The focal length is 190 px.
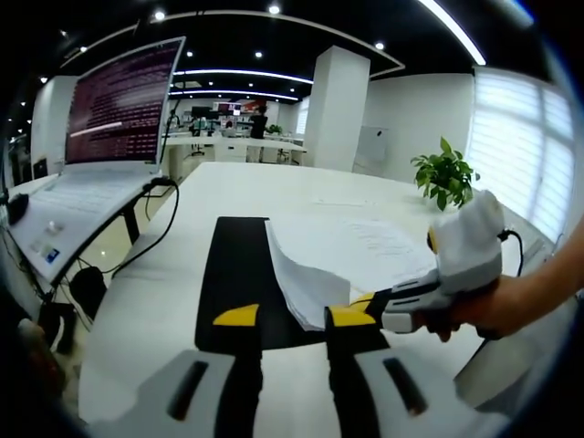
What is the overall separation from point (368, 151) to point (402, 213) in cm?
313.6

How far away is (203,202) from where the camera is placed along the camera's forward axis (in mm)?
493

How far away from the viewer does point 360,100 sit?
8.388 feet

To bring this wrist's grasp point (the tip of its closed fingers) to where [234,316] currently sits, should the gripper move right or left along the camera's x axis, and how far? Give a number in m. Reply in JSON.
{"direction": "left", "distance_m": 0.035}

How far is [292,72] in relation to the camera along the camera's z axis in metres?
4.134

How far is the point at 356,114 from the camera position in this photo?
266.5 cm

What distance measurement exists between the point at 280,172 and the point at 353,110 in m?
2.477

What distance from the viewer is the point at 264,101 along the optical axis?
18.770 ft

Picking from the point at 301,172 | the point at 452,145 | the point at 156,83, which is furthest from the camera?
the point at 452,145

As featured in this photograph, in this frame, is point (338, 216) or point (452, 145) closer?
point (338, 216)

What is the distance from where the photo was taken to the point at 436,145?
205.7cm

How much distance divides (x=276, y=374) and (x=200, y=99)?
7.531m

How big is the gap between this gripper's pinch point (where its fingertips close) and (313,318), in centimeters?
12.0

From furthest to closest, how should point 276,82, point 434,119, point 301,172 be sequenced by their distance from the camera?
point 276,82
point 434,119
point 301,172

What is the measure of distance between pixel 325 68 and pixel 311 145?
4.479 feet

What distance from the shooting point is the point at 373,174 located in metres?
3.374

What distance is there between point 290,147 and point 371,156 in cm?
167.5

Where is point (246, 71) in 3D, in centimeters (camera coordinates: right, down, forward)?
(-119.5, -371.8, 369.2)

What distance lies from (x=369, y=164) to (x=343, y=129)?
42.48 inches

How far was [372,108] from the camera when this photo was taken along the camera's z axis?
326.6 centimetres

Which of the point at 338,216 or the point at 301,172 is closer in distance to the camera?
the point at 338,216

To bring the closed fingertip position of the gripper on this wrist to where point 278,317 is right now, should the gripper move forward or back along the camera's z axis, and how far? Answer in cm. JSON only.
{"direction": "forward", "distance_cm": 10.2}

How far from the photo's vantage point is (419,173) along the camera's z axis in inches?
34.20

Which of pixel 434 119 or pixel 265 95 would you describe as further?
pixel 265 95

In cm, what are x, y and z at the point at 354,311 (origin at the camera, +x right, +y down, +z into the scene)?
(3.3, 5.0, 9.2)

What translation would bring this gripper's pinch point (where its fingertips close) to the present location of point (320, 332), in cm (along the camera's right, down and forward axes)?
(2.9, 8.0, 8.8)

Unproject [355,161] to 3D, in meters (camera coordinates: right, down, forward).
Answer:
(1.300, -1.231, 3.815)
